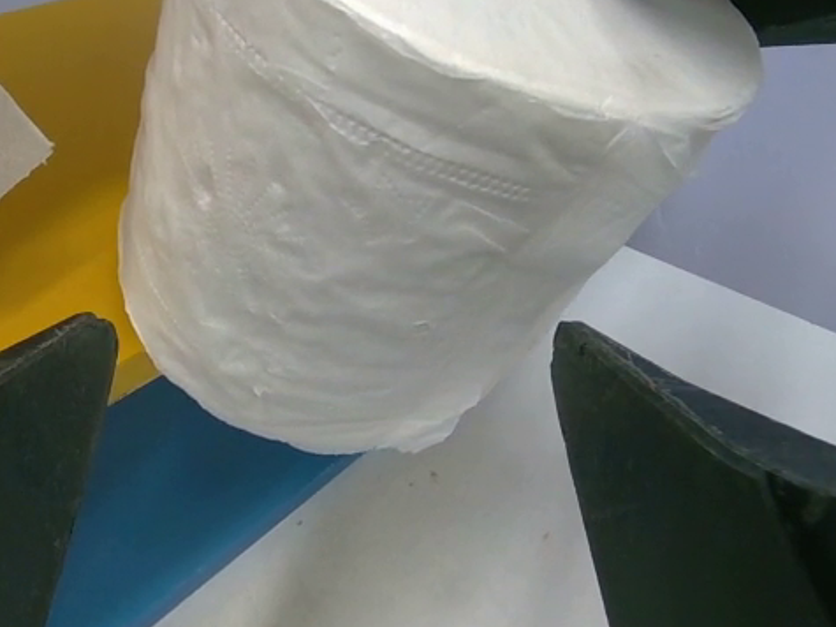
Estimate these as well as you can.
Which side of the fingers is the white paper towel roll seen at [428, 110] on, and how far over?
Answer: 15 millimeters to the right.
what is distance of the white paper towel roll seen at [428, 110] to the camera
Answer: Approximately 103 millimeters.
